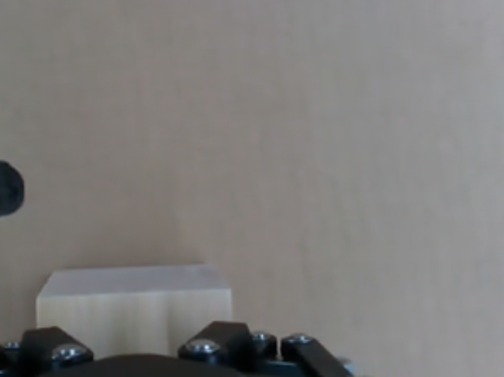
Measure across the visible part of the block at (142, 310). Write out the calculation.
Physical size ≈ 5.3 cm
Endpoints: (38, 314), (231, 307)
Size in the image = √((231 − 38)² + (314 − 307)²) = 193 px
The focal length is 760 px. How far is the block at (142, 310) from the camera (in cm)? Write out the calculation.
Depth = focal length × physical size / size in the image = 760 × 5.3 / 193 = 20.9 cm
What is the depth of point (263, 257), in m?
0.293
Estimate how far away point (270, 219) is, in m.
0.294
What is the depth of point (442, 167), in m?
0.295
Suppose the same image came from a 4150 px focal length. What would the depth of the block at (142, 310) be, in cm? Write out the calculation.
Depth = focal length × physical size / size in the image = 4150 × 5.3 / 193 = 114.0 cm
